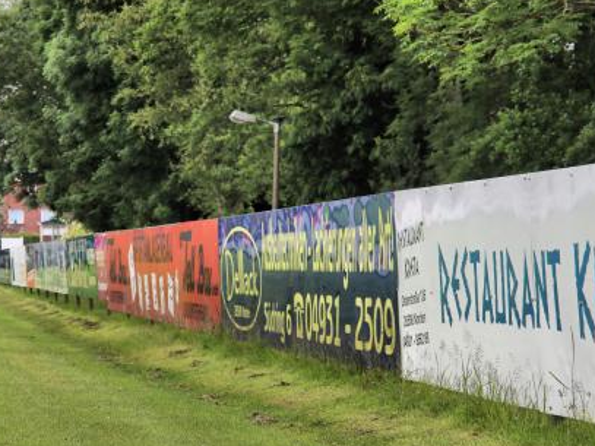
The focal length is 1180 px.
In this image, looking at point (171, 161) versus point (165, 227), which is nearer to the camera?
point (165, 227)

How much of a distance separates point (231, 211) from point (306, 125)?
758 inches

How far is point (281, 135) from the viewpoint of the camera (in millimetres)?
36802

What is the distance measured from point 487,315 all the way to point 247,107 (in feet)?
107

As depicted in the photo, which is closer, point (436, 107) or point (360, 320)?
point (360, 320)

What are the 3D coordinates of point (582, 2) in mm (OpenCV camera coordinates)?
(5003, -3875, 20894)

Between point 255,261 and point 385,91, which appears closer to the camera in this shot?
point 255,261

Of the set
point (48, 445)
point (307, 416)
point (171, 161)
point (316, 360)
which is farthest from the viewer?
point (171, 161)

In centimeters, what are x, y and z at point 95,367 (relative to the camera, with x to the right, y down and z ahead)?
(-298, 214, 1726)

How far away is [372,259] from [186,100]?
32475 mm

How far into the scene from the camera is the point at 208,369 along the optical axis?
16.4 metres

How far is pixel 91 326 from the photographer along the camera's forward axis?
26288 mm

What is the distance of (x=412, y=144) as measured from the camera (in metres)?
31.6

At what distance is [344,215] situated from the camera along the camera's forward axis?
1412 cm

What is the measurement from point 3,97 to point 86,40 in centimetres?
1600

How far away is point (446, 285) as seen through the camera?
11.4m

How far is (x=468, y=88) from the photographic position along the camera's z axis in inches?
1072

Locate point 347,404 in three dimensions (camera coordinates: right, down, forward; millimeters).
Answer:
(511, 1866, 12092)

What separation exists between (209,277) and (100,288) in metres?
10.2

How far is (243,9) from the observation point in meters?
34.6

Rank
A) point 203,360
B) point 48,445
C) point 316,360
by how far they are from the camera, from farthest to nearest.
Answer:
point 203,360 → point 316,360 → point 48,445

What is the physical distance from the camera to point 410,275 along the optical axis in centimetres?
1225

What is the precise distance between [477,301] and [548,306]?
4.34 feet
